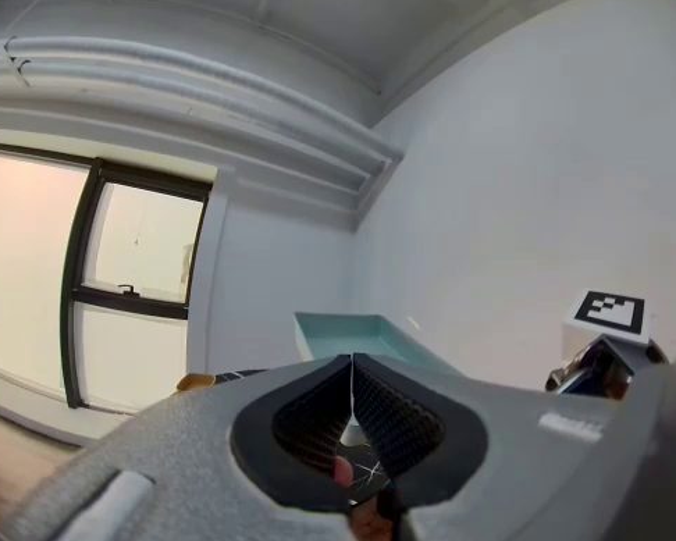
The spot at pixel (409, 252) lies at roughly 111.4 cm from the camera.
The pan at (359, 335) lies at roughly 34.1 cm from the camera.
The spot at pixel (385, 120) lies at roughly 145.5 cm from the camera.
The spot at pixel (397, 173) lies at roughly 127.6 cm from the camera.
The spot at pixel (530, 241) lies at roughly 57.7 cm from the camera.
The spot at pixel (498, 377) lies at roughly 61.9 cm from the camera.
